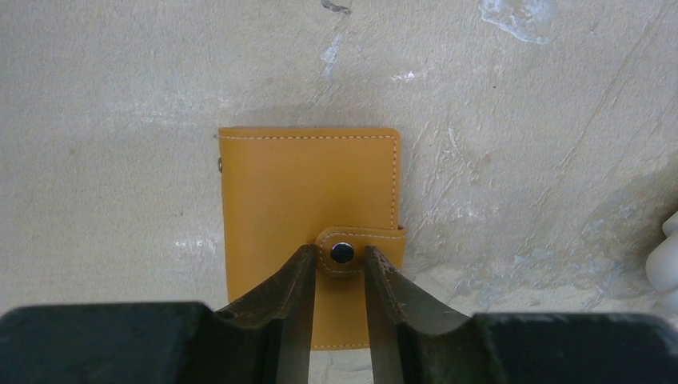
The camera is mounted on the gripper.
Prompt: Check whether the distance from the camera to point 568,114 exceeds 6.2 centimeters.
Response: yes

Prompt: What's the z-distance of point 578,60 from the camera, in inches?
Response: That's 5.8 inches.

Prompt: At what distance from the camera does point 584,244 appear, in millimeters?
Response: It's 169 millimeters away.

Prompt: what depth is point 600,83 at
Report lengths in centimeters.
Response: Roughly 15.0 centimeters.

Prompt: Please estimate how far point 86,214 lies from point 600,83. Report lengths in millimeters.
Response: About 245 millimeters.

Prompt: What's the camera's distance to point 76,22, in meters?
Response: About 0.146 meters.

